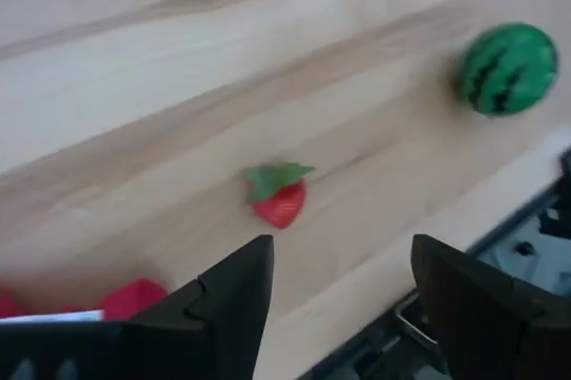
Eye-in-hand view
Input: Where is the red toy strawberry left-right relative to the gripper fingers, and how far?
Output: 3 cm to the left, approximately.
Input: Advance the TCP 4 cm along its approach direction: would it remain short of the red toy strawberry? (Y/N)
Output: Y
